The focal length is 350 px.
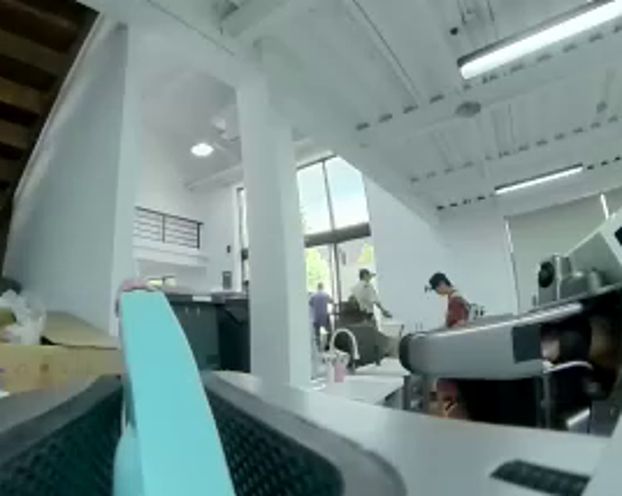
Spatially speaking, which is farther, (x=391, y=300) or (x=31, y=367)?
(x=391, y=300)

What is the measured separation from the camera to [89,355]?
82.1 cm

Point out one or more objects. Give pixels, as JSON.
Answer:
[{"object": "spray bottle", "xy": [170, 471]}]

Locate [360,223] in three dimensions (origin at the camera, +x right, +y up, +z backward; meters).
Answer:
(0.881, 0.420, -6.597)

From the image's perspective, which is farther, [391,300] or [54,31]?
[391,300]

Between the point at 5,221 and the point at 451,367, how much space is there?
289.5cm

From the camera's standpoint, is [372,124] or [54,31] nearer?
[54,31]

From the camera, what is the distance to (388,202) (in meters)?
6.782

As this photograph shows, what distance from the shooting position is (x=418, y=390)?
282.6 cm

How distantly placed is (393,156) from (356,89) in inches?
60.32

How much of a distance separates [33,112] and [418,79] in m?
2.879

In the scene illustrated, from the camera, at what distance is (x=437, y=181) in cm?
518.7

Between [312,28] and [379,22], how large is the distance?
1.452ft

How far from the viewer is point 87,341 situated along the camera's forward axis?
0.859m

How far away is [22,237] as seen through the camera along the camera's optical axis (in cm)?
179.4

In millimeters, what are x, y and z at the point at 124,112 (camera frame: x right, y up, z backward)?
(-774, 604, -1301)

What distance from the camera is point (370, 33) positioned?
2.212 metres

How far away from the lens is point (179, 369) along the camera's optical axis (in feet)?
0.274
